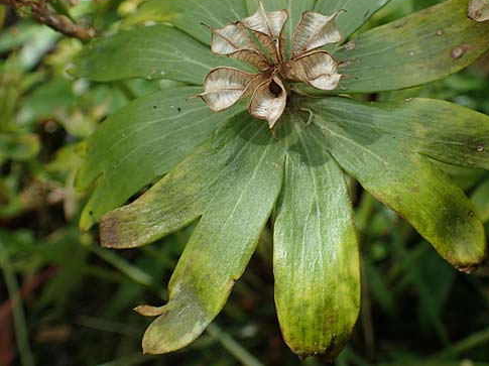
the leaf rosette depth from viewpoint (cm)	18.3
Euclidean distance the green leaf located at (314, 251) to the leaf rosette located at (296, 139) (cm)	2.3
depth to the green leaf located at (314, 251) (cm)	17.1
true distance pixel (104, 195) to pixel (182, 139) (cm)	1.8
pixel (104, 195) z distance from camera (cm)	18.6
